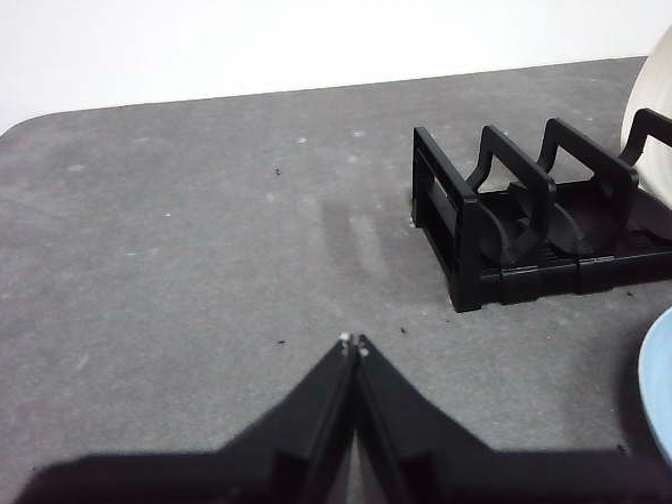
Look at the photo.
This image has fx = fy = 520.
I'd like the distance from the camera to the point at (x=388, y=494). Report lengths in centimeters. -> About 8.4 centimeters.
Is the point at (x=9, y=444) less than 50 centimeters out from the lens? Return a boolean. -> true
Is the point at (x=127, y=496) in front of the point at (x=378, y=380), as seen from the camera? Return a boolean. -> true
